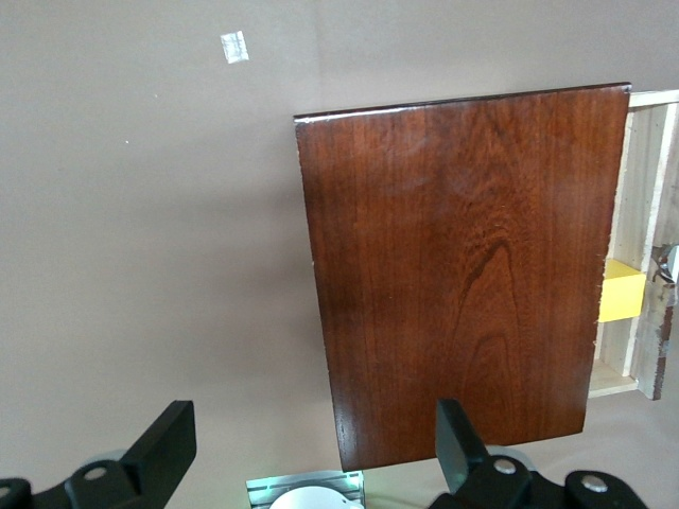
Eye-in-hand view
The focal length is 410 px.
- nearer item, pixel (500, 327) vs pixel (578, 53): pixel (500, 327)
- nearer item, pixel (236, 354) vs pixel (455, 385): pixel (455, 385)
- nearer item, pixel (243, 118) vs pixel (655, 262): pixel (655, 262)
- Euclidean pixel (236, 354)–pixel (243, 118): 32.3 cm
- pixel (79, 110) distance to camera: 46.3 cm
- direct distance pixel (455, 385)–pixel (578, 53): 42.5 cm
